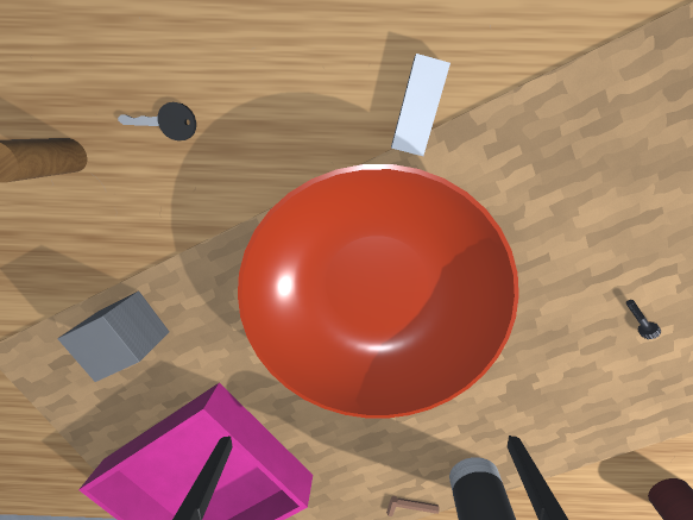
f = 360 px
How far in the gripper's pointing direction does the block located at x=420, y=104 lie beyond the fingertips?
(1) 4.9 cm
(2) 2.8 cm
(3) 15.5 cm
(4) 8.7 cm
3
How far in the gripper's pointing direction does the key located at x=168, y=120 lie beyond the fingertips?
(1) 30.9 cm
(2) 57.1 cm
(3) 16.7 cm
3
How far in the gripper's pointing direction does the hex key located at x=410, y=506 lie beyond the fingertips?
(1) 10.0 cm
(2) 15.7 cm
2
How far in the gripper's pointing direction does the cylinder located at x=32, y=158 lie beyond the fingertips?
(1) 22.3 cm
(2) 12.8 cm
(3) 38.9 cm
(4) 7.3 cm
2
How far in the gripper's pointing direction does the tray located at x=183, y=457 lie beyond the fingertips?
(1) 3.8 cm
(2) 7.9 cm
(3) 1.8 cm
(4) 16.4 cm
4
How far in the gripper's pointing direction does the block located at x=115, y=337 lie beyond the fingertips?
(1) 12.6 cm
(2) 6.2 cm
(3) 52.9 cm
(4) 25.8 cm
1
